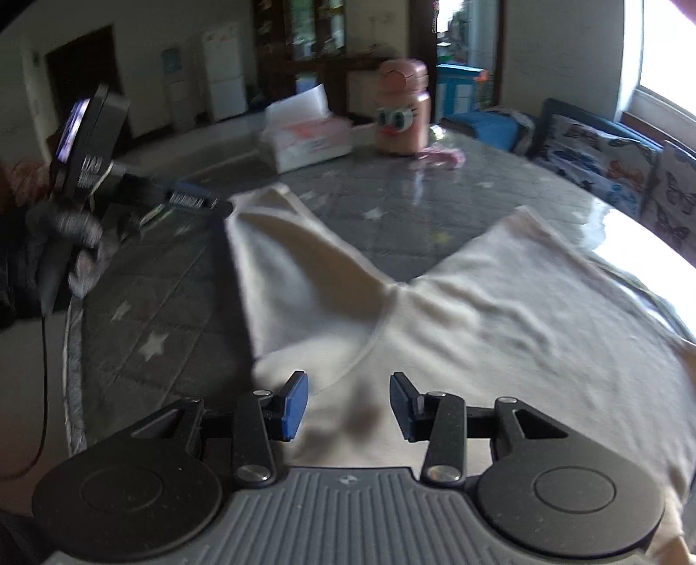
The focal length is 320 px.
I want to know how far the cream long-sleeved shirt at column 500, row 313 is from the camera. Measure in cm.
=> The camera is 22.5 cm from the cream long-sleeved shirt at column 500, row 313.
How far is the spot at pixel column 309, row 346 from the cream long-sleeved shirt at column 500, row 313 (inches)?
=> Close to 5.6 in.
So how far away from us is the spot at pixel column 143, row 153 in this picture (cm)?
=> It's 326.7 cm away.
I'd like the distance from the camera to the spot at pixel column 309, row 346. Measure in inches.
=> 7.7 in from the camera.
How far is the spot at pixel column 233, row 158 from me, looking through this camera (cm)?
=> It's roughly 49.2 cm from the lens.
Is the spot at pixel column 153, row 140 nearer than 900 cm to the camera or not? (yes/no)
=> yes
